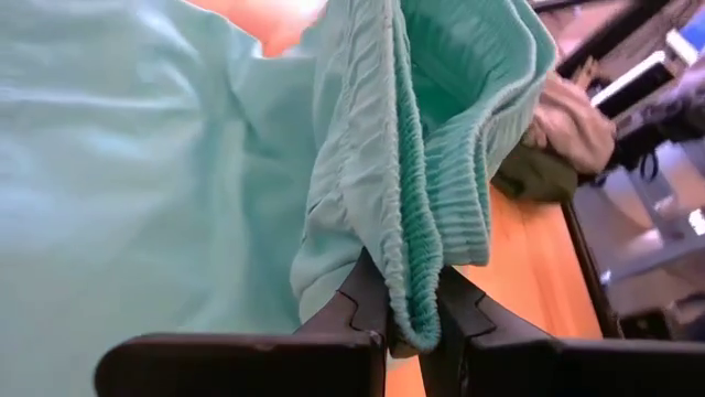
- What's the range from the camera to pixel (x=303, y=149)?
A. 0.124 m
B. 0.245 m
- B
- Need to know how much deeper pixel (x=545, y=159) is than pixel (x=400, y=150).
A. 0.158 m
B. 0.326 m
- B
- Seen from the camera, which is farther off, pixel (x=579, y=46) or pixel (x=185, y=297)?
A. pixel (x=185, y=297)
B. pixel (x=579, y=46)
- B
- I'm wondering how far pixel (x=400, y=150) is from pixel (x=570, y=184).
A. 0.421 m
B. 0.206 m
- A
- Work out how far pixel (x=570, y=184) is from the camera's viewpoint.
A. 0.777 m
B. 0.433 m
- B
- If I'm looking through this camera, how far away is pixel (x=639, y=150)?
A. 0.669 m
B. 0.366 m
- A
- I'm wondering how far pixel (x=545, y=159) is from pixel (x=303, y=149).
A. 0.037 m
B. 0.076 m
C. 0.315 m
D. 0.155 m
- C
